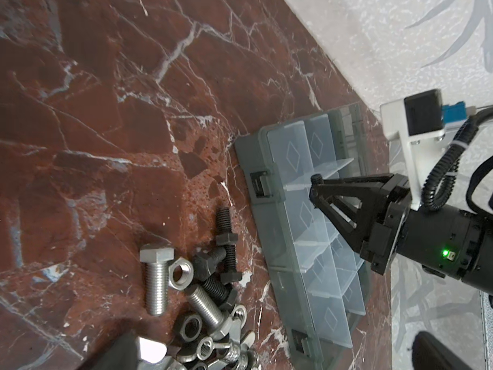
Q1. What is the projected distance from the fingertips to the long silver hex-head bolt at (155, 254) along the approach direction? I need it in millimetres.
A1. 101

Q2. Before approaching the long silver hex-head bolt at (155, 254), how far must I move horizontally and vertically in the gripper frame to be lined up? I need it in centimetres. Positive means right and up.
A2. [-8.8, -4.1]

